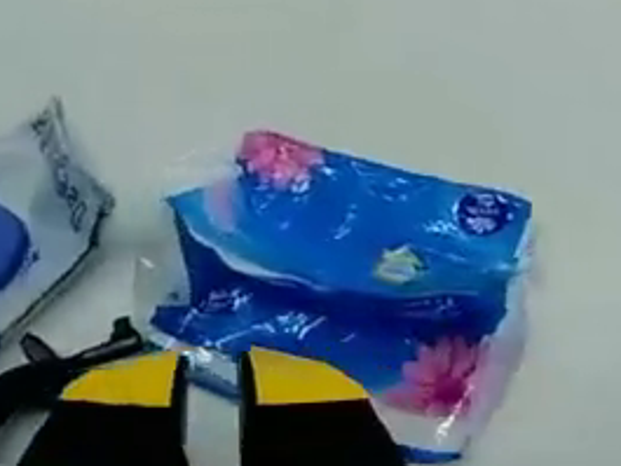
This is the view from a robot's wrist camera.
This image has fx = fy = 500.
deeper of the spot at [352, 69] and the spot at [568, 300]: The spot at [352, 69]
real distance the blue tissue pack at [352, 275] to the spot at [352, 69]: 4.8 inches
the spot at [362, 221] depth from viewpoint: 7.7 inches
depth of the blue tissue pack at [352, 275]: 6.8 inches
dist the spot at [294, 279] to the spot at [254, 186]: 2.1 inches
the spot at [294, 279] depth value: 6.7 inches
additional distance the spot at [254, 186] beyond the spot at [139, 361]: 4.1 inches
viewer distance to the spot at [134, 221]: 8.6 inches
